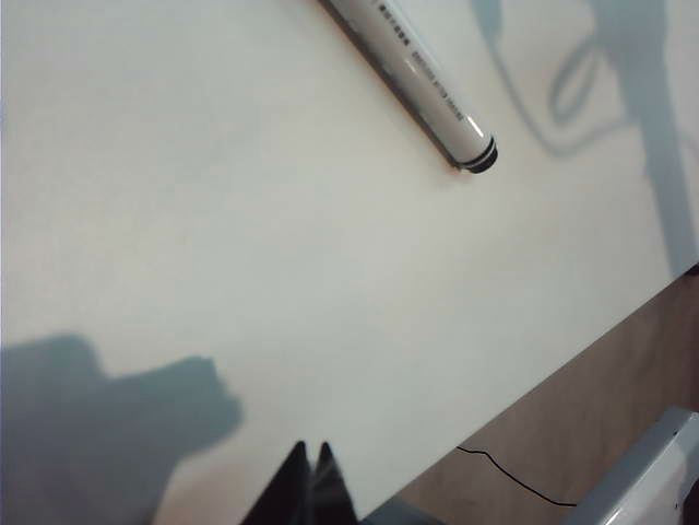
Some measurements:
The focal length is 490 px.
- Need depth of the spot at (x=197, y=104) from the camera. Give it in cm.
- Depth: 12.7 cm.
- Less than 6 cm from the camera: is that where the spot at (x=223, y=350) is?
- no
- depth of the spot at (x=233, y=384)
Give it in cm.
- 14.3 cm from the camera.
- Range to the spot at (x=355, y=356)? Give it in cm.
- The spot at (x=355, y=356) sits about 17.3 cm away.
